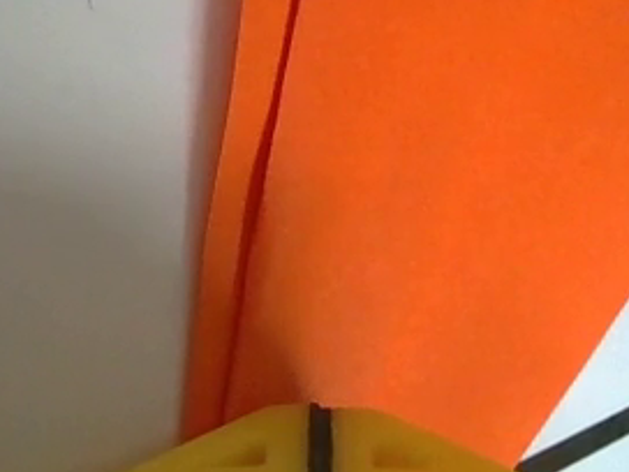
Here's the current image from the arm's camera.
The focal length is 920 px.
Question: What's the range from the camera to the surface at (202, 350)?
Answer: 91 mm

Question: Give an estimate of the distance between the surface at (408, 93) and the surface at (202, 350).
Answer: 37 mm

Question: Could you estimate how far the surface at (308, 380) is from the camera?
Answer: 98 mm

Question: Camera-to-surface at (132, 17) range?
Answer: 83 mm

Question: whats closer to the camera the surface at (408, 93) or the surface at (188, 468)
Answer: the surface at (188, 468)

